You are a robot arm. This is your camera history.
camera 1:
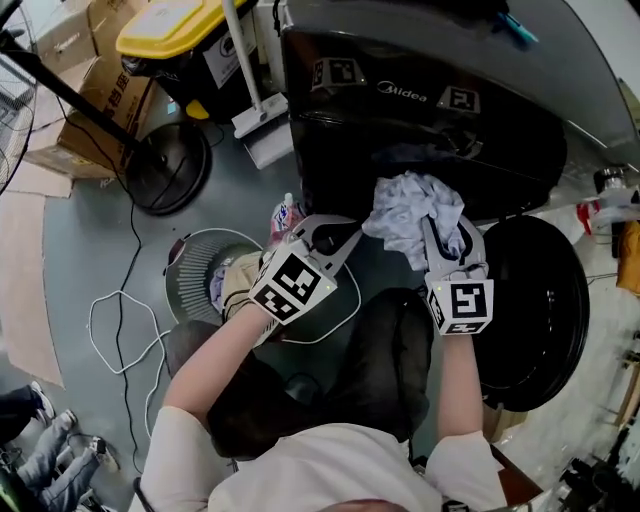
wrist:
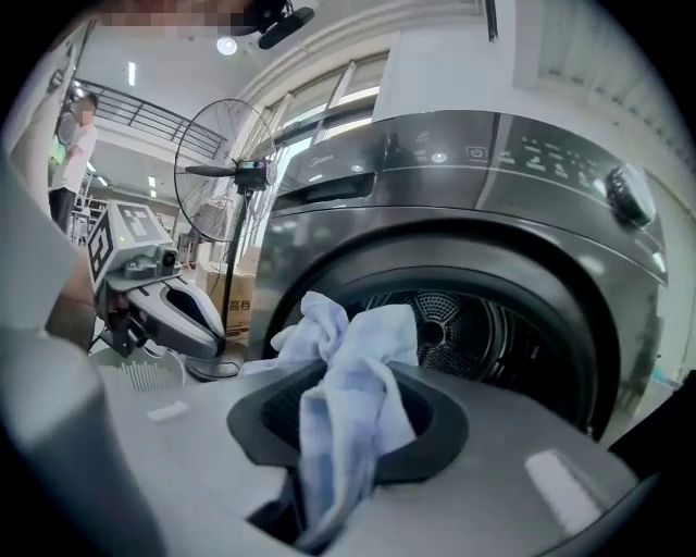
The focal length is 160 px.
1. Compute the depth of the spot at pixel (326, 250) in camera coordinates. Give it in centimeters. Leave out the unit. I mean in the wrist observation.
17.5
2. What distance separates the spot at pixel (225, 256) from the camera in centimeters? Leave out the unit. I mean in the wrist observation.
256.4
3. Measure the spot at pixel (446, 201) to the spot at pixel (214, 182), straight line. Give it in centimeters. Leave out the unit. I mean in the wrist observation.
460.9
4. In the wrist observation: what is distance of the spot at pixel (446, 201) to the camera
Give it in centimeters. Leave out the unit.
11.1
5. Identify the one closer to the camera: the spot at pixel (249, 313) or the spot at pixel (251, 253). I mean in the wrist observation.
spot at pixel (249, 313)
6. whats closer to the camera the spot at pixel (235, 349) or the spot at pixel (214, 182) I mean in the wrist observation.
spot at pixel (235, 349)
